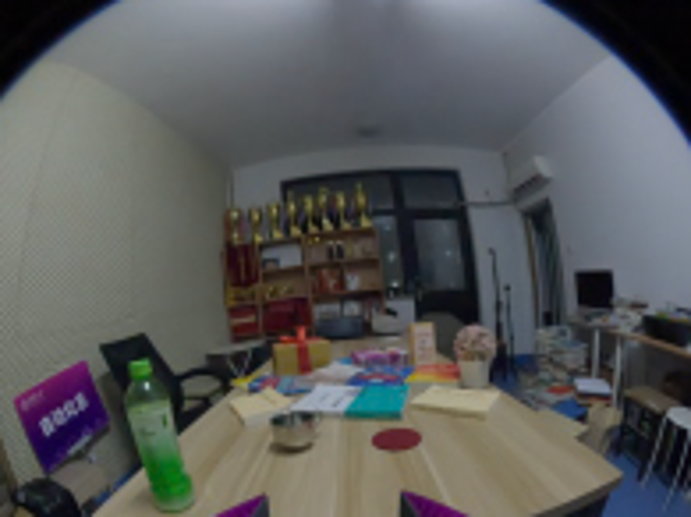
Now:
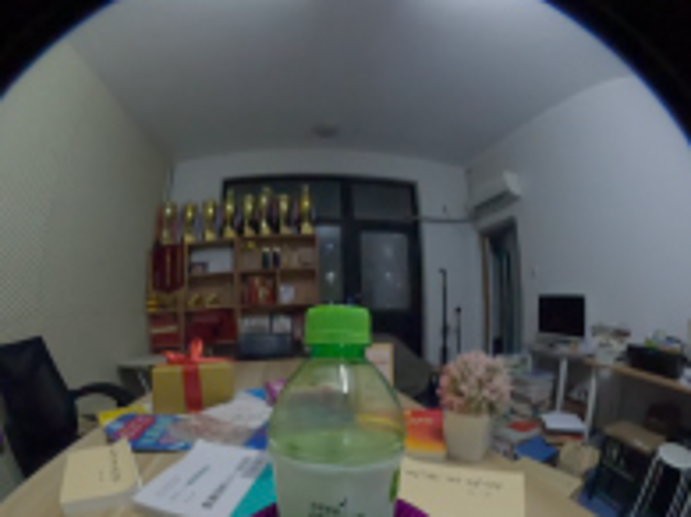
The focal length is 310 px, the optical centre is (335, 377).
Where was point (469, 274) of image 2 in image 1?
[518, 253]
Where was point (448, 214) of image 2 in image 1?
[490, 197]
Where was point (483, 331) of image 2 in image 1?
[533, 306]
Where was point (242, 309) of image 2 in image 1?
[314, 298]
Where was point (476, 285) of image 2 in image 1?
[526, 263]
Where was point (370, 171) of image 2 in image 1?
[414, 162]
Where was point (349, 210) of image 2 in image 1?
[400, 201]
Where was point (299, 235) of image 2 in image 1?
[359, 228]
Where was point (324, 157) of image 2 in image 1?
[369, 152]
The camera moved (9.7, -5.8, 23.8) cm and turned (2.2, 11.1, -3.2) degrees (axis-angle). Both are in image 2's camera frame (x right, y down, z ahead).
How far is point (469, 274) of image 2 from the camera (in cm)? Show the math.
Match in image 1: (518, 253)
Lens distortion: too large to triangulate
Depth ≈ 367.5 cm
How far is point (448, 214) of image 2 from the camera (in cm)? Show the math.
Match in image 1: (490, 197)
Lens distortion: too large to triangulate
Depth ≈ 349.4 cm
